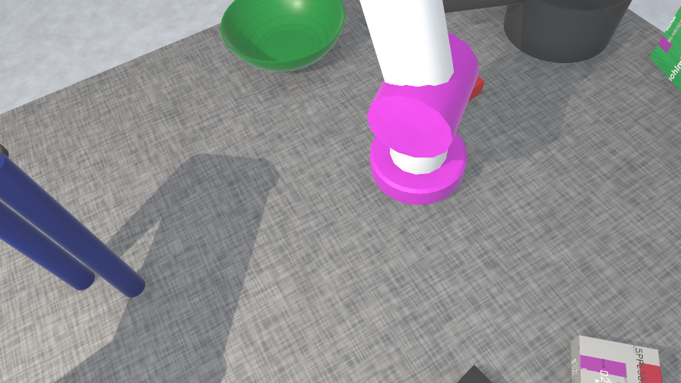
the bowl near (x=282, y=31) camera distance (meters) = 0.813
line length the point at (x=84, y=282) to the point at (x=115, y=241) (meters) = 0.064
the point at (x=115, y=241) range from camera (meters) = 0.623
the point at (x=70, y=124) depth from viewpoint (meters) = 0.740
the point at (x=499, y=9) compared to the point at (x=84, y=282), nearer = point at (x=84, y=282)
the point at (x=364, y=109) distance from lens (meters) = 0.711
